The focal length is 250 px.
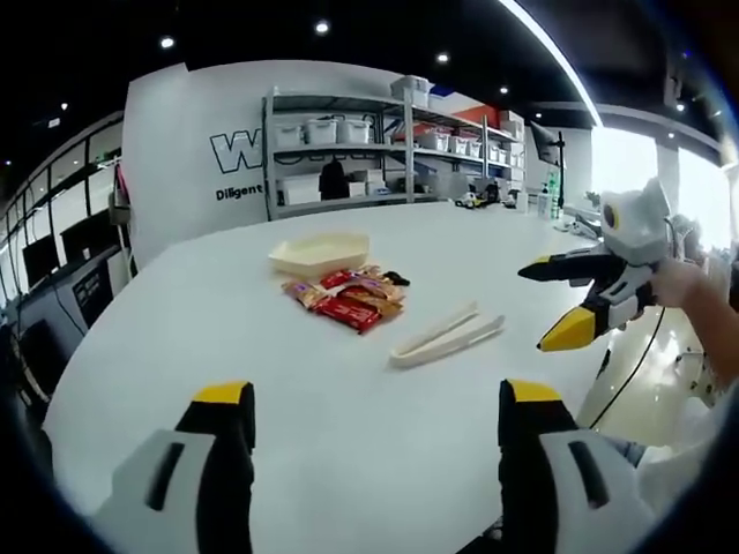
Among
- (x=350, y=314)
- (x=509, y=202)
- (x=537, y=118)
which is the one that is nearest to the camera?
(x=350, y=314)

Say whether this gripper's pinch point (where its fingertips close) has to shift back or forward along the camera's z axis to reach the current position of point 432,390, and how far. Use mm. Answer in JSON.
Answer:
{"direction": "forward", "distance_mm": 59}

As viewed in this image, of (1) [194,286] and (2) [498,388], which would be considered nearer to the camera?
(2) [498,388]

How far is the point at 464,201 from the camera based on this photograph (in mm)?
1215

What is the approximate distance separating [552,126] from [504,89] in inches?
60.54

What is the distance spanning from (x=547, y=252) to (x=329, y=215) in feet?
2.861

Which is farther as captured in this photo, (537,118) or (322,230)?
(537,118)

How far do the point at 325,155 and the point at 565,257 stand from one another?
2828mm

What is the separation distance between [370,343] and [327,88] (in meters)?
3.112

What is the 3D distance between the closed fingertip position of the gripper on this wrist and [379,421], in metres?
0.066

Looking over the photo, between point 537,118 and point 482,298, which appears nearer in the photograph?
point 482,298

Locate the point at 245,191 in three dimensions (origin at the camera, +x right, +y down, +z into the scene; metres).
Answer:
(-1.383, -0.929, 2.240)

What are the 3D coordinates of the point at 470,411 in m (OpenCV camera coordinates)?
(0.075, 0.104, 0.158)

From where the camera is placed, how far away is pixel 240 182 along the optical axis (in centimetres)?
218.1

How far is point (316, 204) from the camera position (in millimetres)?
2167

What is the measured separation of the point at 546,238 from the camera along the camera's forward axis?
65.0 centimetres

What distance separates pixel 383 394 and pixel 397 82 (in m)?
3.287

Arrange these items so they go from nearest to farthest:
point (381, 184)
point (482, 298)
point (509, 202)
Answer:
1. point (482, 298)
2. point (509, 202)
3. point (381, 184)

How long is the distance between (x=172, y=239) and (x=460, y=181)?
3343mm

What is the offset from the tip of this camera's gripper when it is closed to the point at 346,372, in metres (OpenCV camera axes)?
(-0.022, 0.035, 0.084)

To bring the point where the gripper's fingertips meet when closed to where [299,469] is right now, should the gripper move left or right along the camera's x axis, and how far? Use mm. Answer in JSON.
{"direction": "left", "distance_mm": 47}

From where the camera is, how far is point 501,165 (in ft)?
10.754

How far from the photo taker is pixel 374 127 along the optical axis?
8.882 feet

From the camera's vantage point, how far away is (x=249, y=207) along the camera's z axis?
2.331m

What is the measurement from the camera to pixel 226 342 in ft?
0.795

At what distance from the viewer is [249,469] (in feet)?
0.168

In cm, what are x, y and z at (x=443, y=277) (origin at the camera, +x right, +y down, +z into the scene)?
(11.6, 0.0, 39.5)
